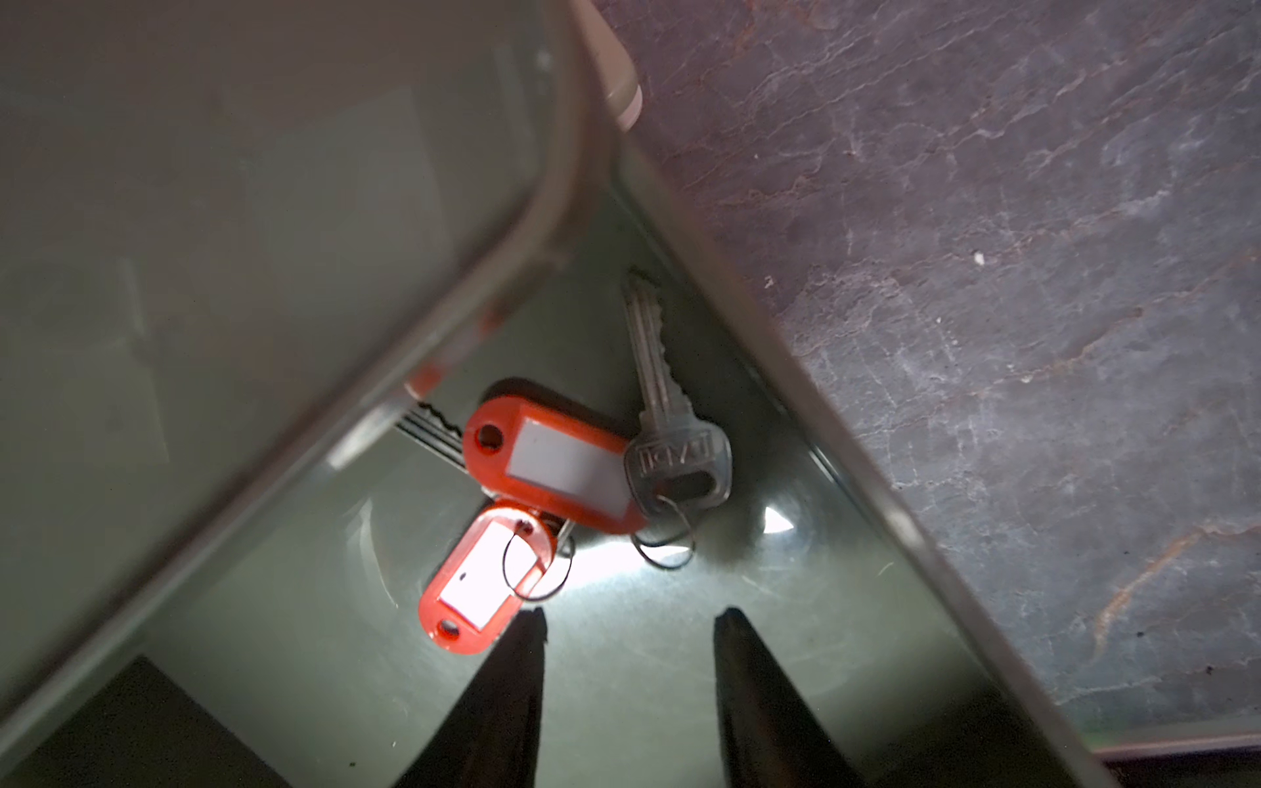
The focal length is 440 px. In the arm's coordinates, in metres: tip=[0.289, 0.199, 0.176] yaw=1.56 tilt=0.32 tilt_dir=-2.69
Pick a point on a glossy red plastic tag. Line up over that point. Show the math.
Glossy red plastic tag: at (481, 586)
Going straight down, the gripper lands at: (636, 579)
Gap right in the picture ≈ -0.040 m
Gap up in the picture ≈ -0.002 m
Picture right, in the arm's axes = (cos(yaw), sin(yaw)) = (cos(1.56), sin(1.56)) = (0.011, 1.000)
Picture up, in the arm's axes = (-sin(yaw), cos(yaw)) = (-1.000, 0.011)
Move = gap right × picture right + gap up × picture up = -0.040 × (0.011, 1.000) + (-0.002) × (-1.000, 0.011) = (0.002, -0.040) m
Goal = tip + move = (0.289, 0.199) + (0.002, -0.040) = (0.291, 0.159) m
Distance to move = √(0.002² + (-0.040)²) = 0.040 m
Lined up before moving (within 0.02 m)? 0.040 ≥ 0.02, so no
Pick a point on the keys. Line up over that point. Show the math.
Keys: at (553, 464)
Going straight down, the gripper lands at: (636, 579)
Gap right in the picture ≈ -0.019 m
Gap up in the picture ≈ 0.031 m
Picture right, in the arm's axes = (cos(yaw), sin(yaw)) = (cos(1.56), sin(1.56)) = (0.011, 1.000)
Picture up, in the arm's axes = (-sin(yaw), cos(yaw)) = (-1.000, 0.011)
Move = gap right × picture right + gap up × picture up = -0.019 × (0.011, 1.000) + 0.031 × (-1.000, 0.011) = (-0.031, -0.019) m
Goal = tip + move = (0.289, 0.199) + (-0.031, -0.019) = (0.258, 0.180) m
Distance to move = √((-0.031)² + (-0.019)²) = 0.036 m
Lined up before moving (within 0.02 m)? 0.036 ≥ 0.02, so no
